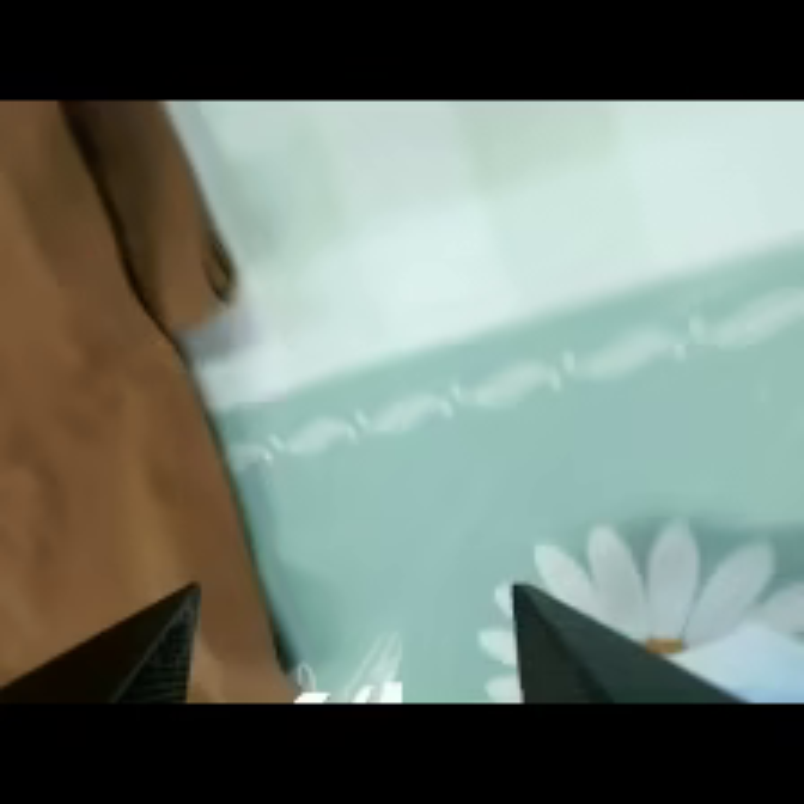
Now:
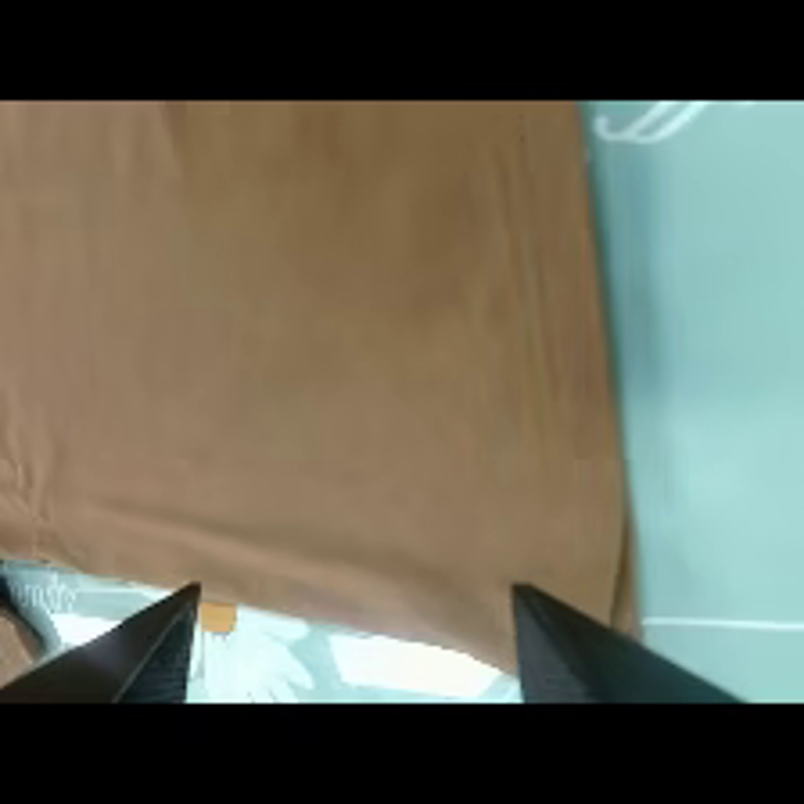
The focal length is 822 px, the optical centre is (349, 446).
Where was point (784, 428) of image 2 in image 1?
[432, 582]
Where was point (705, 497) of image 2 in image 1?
[399, 625]
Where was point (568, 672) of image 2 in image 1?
on the gripper
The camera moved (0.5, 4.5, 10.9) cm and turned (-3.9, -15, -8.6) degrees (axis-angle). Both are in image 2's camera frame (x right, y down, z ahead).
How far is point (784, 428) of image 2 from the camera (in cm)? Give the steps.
In image 1: (432, 582)
Lens distortion: small
Corrected for the turn = (432, 582) rotated by (3.9, 15, 8.6) degrees = (639, 560)
Disparity in x = 639 − 784 = -145 px
Pixels from centre = 639 − 349 = 290 px
Depth = (focal length × move right − pixels from centre × move ahead) ÷ disparity = (822 × 0.5 − 290 × 10.9) ÷ (-145) = (411 − 3161) ÷ (-145) = -2750 ÷ (-145) = 19.0 cm
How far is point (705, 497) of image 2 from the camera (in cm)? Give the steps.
In image 1: (399, 625)
Lens distortion: small
Corrected for the turn = (399, 625) rotated by (3.9, 15, 8.6) degrees = (596, 596)
Disparity in x = 596 − 705 = -109 px
Pixels from centre = 596 − 349 = 247 px
Depth = (focal length × move right − pixels from centre × move ahead) ÷ disparity = (822 × 0.5 − 247 × 10.9) ÷ (-109) = (411 − 2692.3) ÷ (-109) = -2281.3 ÷ (-109) = 20.9 cm
